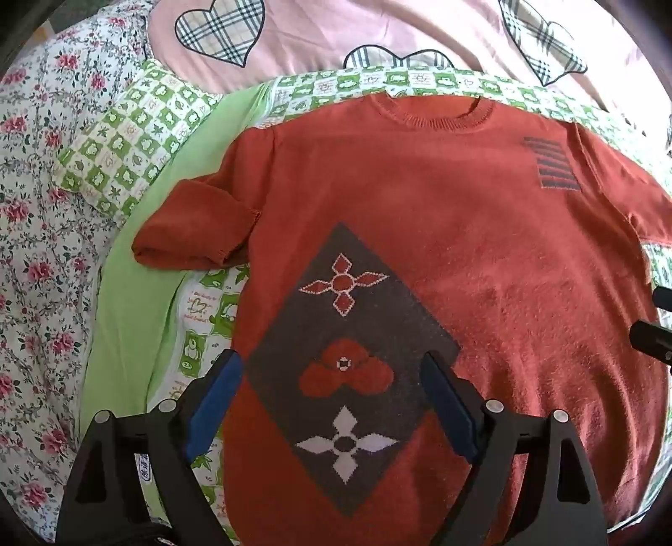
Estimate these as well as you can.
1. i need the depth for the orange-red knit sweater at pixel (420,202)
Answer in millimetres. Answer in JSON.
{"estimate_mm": 235}
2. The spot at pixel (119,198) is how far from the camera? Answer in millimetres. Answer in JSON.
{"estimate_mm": 350}
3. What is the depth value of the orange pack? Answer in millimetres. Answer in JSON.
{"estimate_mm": null}
